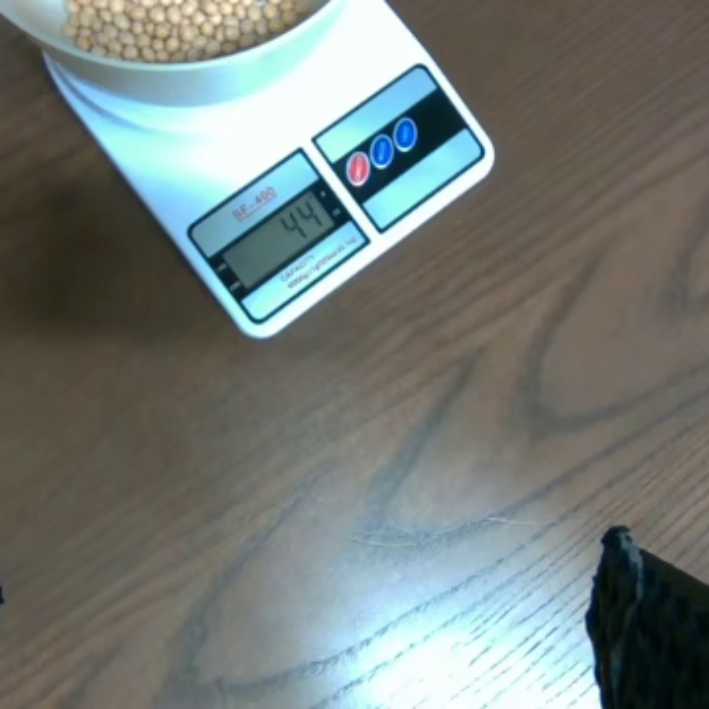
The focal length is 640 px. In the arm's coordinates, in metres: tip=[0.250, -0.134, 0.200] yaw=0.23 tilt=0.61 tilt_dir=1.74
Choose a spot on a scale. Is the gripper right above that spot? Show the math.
Scale: pixel (290, 178)
Spot straight below the gripper: (277, 494)
Offset right in the picture ≈ 0.004 m
Offset up in the picture ≈ 0.146 m
Picture right, in the arm's axes = (cos(yaw), sin(yaw)) = (cos(0.23), sin(0.23)) = (0.974, 0.228)
Picture up, in the arm's axes = (-sin(yaw), cos(yaw)) = (-0.228, 0.974)
Move = offset right × picture right + offset up × picture up = 0.004 × (0.974, 0.228) + 0.146 × (-0.228, 0.974) = (-0.029, 0.143) m
New position = tip + move = (0.250, -0.134) + (-0.029, 0.143) = (0.221, 0.009) m
Distance to move = √((-0.029)² + 0.143²) = 0.146 m
Lined up (within 0.02 m)? 0.146 ≥ 0.02, so no
